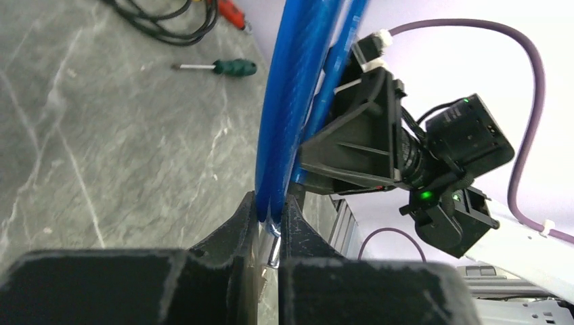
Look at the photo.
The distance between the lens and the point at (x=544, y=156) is 528 mm.
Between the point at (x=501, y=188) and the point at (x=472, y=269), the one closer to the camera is the point at (x=501, y=188).
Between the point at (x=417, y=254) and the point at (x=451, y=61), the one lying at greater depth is the point at (x=417, y=254).
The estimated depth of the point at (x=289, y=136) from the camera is 90 mm.
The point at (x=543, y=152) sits 524 mm from the camera.
